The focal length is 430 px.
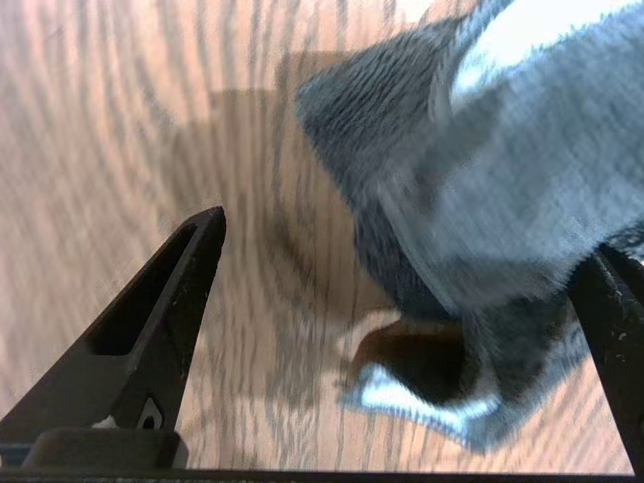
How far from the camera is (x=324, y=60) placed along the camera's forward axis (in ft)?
0.41

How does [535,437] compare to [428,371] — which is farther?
[535,437]

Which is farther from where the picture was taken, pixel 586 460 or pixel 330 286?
pixel 586 460

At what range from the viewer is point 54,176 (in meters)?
0.14

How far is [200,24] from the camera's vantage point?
122 millimetres

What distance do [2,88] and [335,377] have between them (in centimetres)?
14.8

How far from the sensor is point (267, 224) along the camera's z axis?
14.8cm

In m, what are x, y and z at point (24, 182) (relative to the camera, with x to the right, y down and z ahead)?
(-0.096, -0.019, 0.146)

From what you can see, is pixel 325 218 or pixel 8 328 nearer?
pixel 325 218

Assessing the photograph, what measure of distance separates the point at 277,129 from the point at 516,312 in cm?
9.0

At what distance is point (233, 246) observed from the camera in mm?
153

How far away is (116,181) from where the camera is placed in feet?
0.47

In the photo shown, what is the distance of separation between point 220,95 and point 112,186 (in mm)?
48

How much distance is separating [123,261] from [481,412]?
13.5cm

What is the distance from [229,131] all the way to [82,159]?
48 millimetres

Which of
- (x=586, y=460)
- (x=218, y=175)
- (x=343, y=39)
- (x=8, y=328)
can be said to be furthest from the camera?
(x=586, y=460)

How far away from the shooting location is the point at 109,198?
0.482 ft

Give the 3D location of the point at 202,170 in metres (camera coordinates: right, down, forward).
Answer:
(-0.038, -0.023, 0.141)

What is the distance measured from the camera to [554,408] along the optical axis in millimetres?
180

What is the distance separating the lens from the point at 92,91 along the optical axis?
0.432 feet

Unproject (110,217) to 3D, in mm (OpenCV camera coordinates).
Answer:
(-71, -8, 150)

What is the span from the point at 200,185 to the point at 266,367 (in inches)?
3.08

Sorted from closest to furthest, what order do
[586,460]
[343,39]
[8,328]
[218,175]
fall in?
[343,39] < [218,175] < [8,328] < [586,460]
